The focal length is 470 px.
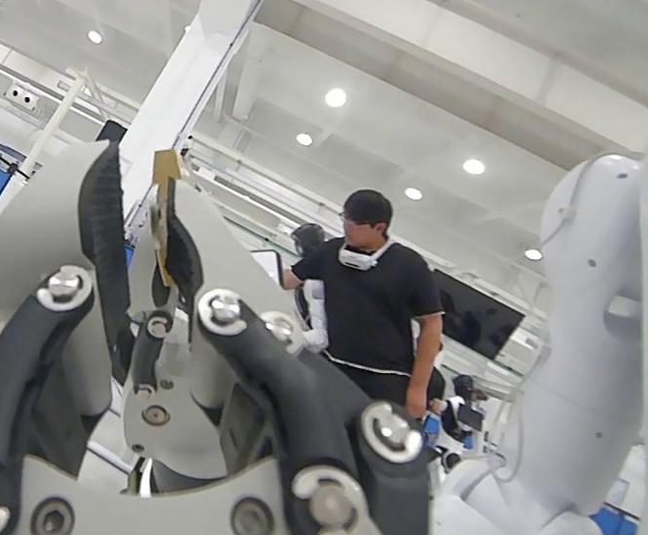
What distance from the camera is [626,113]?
539.1 cm

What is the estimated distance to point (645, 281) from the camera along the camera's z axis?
12.28 inches

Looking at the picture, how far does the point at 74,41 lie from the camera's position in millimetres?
6121

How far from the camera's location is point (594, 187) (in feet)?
1.483

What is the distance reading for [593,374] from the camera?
0.432m

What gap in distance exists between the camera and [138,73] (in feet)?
21.424

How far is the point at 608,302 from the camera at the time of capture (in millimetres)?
428
